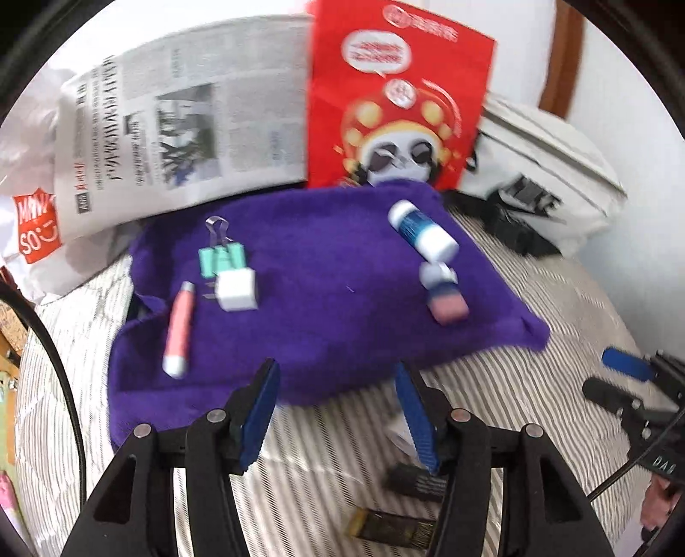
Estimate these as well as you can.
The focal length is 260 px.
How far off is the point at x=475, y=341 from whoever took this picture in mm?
181 millimeters
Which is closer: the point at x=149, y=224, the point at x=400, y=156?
the point at x=149, y=224
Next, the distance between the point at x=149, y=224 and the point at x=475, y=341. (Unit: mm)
334 millimeters
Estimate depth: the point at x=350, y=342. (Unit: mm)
202 millimeters
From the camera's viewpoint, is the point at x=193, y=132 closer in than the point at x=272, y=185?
yes
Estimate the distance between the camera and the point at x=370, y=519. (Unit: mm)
118 millimeters
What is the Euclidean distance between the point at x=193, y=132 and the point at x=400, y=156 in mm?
236 millimeters
